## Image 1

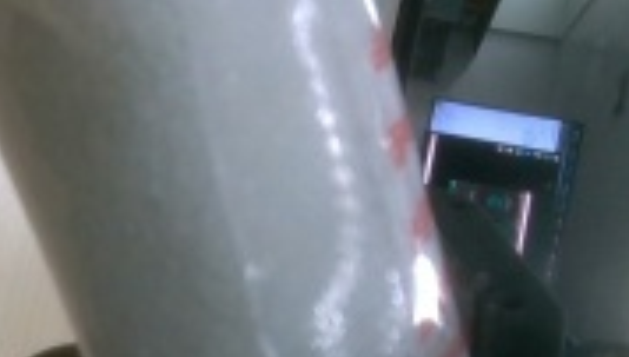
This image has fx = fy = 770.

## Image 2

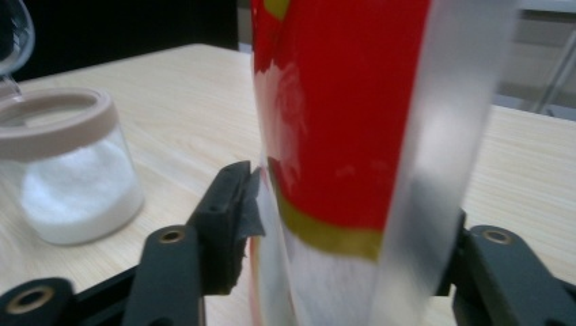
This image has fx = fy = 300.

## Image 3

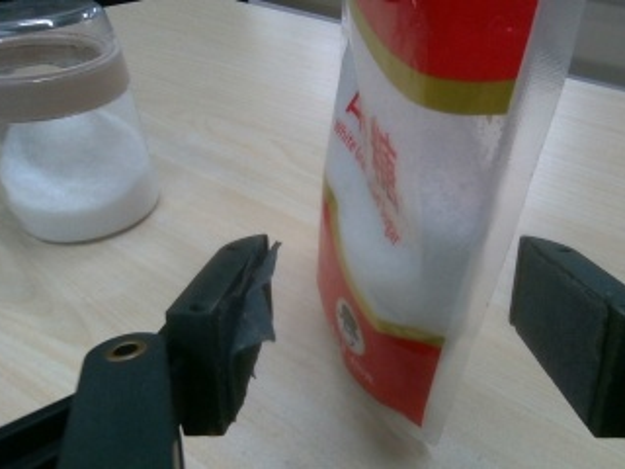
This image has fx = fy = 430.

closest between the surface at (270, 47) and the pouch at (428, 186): The pouch at (428, 186)
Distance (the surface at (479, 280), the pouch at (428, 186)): 2.9 cm
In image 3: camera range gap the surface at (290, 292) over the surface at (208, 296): 14.6 cm
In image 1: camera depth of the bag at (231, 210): 5.8 cm
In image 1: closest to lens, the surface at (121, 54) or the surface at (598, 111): The surface at (121, 54)
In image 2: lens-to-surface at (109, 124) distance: 19.7 cm
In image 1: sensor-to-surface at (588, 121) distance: 420.1 cm
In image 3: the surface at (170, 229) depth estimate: 26.0 cm
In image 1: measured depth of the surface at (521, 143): 387.2 cm
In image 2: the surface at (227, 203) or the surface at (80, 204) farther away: The surface at (80, 204)
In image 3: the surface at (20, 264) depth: 24.1 cm
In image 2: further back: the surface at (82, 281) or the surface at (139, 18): The surface at (139, 18)
